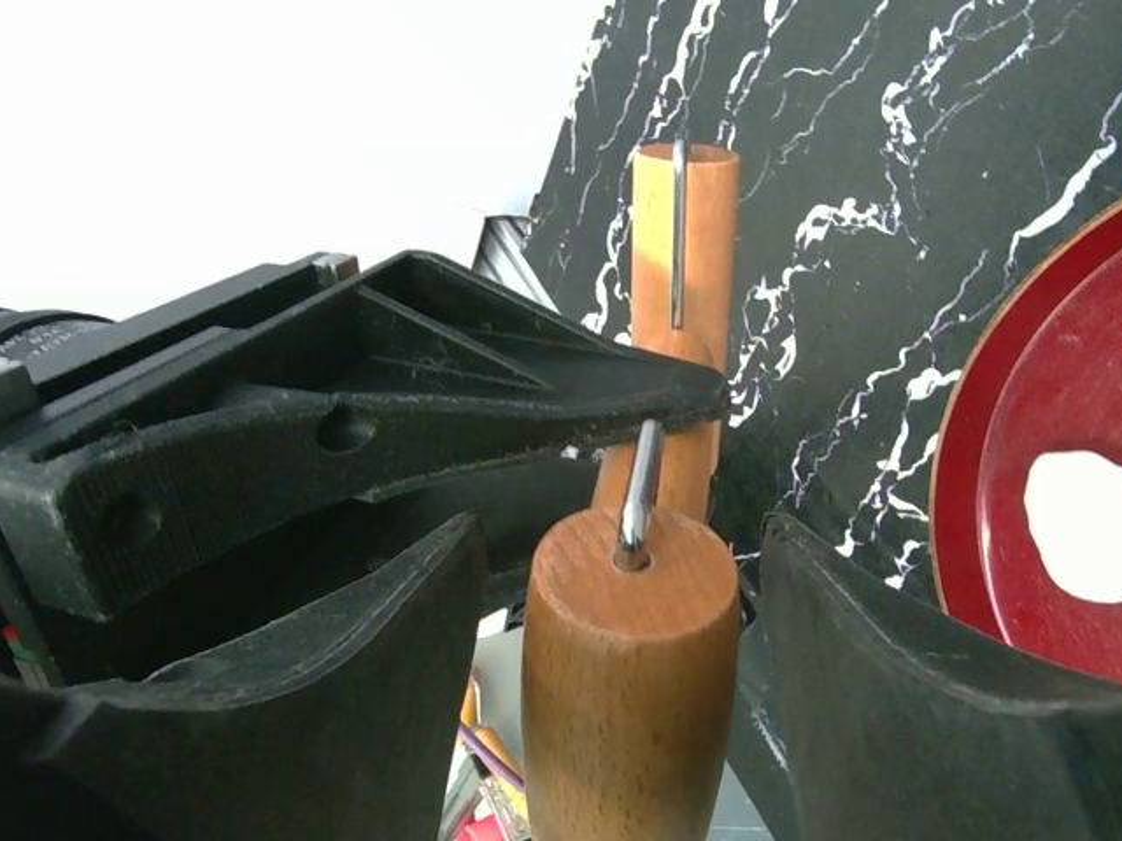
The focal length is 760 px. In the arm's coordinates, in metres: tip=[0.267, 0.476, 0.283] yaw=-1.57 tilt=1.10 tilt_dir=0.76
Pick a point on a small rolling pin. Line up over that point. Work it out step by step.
Small rolling pin: at (632, 594)
Where the gripper would land: (590, 518)
Offset right in the picture ≈ 0.050 m
Offset up in the picture ≈ 0.008 m (as if seen from straight overhead; perspective puts the point's pixel below the landing spot)
Picture right, in the arm's axes = (cos(yaw), sin(yaw)) = (cos(-1.57), sin(-1.57)) = (0.001, -1.000)
Picture up, in the arm's axes = (-sin(yaw), cos(yaw)) = (1.000, 0.001)
Move = offset right * picture right + offset up * picture up = 0.050 * (0.001, -1.000) + 0.008 * (1.000, 0.001) = (0.008, -0.050) m
Goal = tip + move = (0.267, 0.476) + (0.008, -0.050) = (0.275, 0.426) m
Length of the move = sqrt(0.008^2 + (-0.050)^2) = 0.051 m
Already lined up (within 0.02 m)? 0.051 >= 0.02, so no
